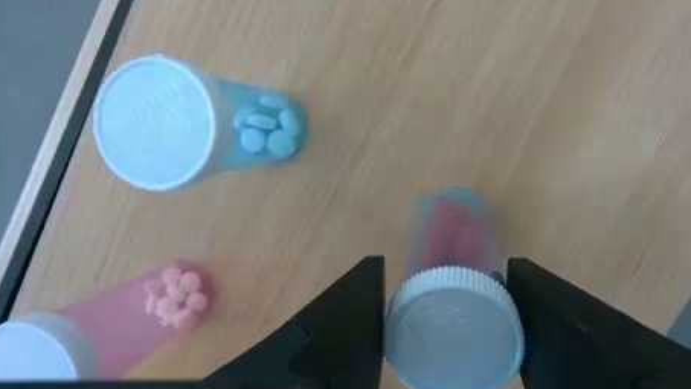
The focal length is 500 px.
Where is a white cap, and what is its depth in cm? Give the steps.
Pixel: (453, 331)
Endpoints: (385, 334), (522, 334)
Span in the image = 522 − 385 = 137 px
Real span ≈ 2.4 cm
Depth = focal length × real span ÷ span in the image = 500 × 2.4 ÷ 137 = 8.8 cm
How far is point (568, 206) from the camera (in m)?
0.148
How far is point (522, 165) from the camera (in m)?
0.148
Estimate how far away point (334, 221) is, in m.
0.157
